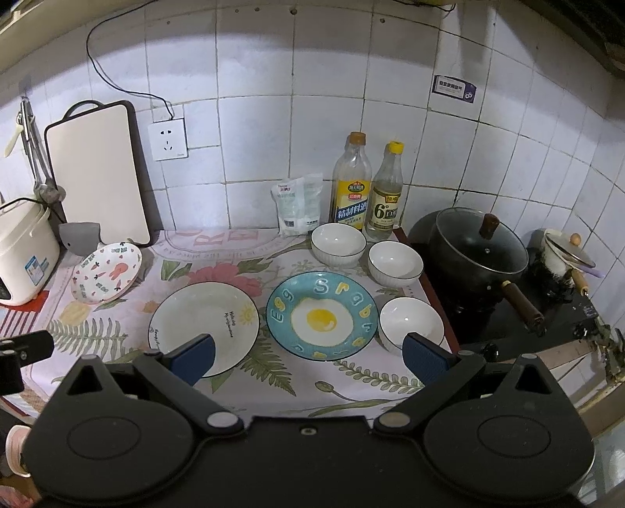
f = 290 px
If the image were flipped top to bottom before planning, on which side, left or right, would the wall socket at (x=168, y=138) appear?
left
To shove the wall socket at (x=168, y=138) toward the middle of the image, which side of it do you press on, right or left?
left
